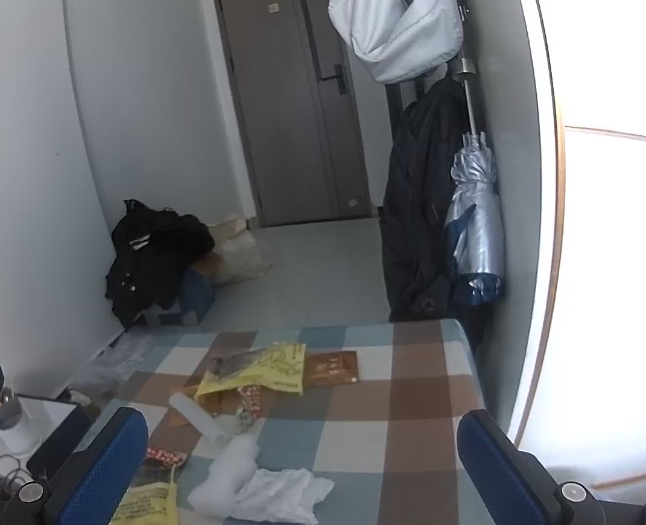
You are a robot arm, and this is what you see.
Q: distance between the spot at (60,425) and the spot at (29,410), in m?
about 0.28 meters
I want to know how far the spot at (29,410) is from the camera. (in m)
about 0.79 meters
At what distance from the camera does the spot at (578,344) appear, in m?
about 0.35 meters
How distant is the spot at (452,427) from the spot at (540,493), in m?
about 0.28 meters
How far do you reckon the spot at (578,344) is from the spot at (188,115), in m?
about 2.21 meters
